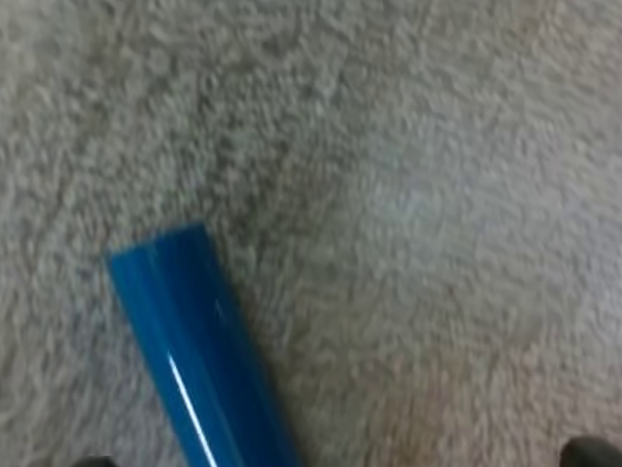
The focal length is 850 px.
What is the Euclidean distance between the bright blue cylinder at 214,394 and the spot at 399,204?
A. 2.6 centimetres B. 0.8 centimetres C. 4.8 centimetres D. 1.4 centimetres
C
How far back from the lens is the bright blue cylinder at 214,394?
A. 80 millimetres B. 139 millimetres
B
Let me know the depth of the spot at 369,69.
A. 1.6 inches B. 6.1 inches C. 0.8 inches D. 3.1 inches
B
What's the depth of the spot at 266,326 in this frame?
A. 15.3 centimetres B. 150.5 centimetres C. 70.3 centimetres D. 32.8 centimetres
A
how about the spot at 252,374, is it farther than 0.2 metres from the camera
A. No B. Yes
A
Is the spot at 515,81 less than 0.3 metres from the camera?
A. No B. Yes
B
